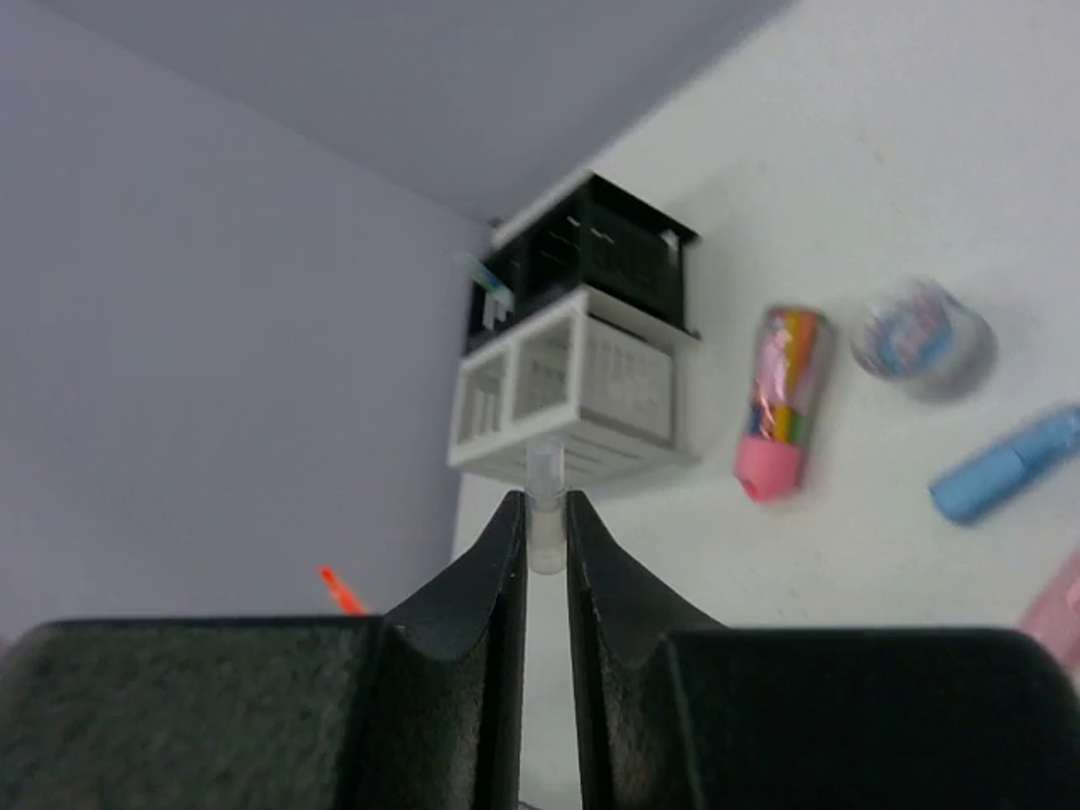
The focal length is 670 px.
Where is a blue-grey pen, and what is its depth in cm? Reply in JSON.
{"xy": [996, 473], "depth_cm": 35.2}
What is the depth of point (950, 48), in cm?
47.2
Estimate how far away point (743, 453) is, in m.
0.47
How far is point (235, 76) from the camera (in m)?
0.79
